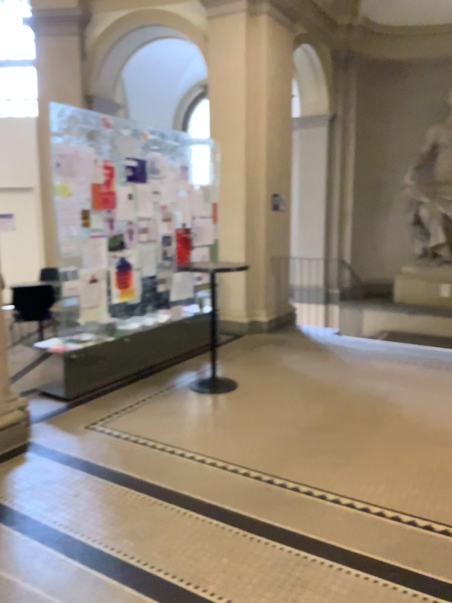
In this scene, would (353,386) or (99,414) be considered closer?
(99,414)

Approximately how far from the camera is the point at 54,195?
401cm

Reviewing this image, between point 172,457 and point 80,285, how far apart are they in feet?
5.69

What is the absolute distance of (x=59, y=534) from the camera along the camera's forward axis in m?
2.46

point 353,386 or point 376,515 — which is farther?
point 353,386

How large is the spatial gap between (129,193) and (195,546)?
3.24 metres

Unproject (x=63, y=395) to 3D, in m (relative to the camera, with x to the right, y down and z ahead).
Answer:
(-1.36, 0.80, 4.22)

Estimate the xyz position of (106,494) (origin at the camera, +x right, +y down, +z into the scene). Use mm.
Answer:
(-673, 1083, 2822)

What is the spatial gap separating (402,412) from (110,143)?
130 inches

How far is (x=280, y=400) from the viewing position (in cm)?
427

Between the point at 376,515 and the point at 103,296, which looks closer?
the point at 376,515

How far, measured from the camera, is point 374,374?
15.9 feet

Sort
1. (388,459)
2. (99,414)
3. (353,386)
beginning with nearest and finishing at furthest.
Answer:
(388,459) < (99,414) < (353,386)

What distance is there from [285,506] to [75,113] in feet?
10.9

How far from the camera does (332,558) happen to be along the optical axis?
2.29m

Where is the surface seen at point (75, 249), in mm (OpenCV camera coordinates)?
(-1252, -413, 4191)

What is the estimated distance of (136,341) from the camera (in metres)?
4.93

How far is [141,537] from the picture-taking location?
2.44 m

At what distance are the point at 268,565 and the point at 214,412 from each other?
1820mm

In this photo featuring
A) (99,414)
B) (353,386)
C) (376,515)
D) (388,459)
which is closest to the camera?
(376,515)

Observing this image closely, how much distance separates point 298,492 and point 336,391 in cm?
173

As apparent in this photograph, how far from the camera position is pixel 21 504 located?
273 centimetres

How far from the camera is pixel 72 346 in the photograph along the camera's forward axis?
14.1 feet
